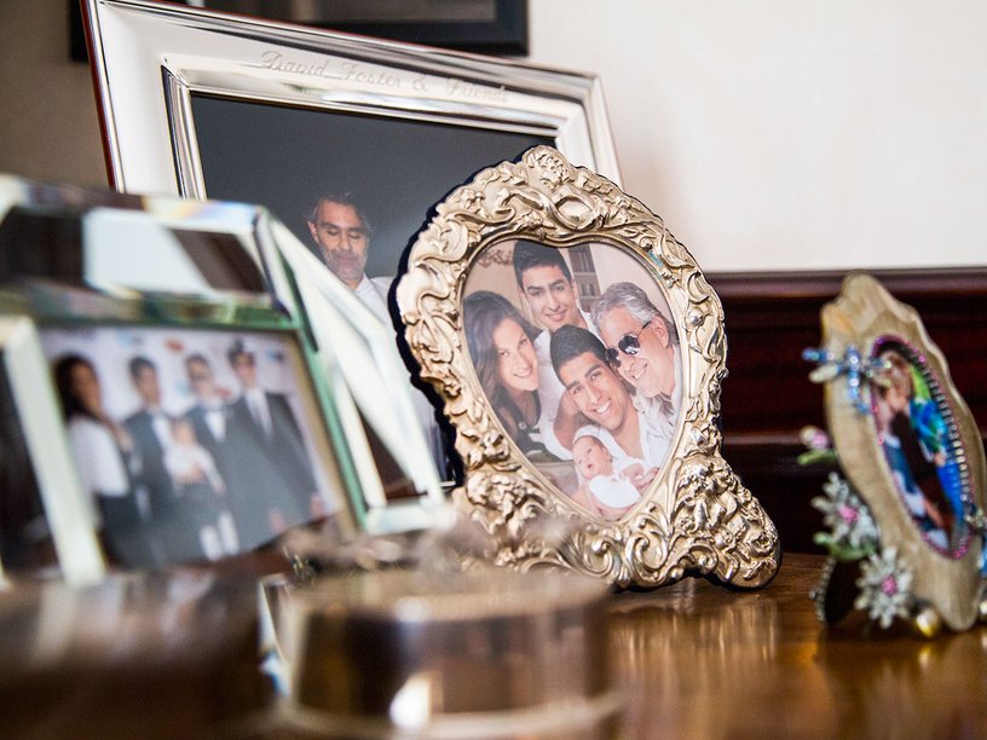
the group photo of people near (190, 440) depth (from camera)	27.0 in.
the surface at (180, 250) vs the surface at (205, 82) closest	The surface at (180, 250).
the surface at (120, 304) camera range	27.3 in.
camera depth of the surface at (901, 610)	30.3 in.
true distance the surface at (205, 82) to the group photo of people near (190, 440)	12.8 in.
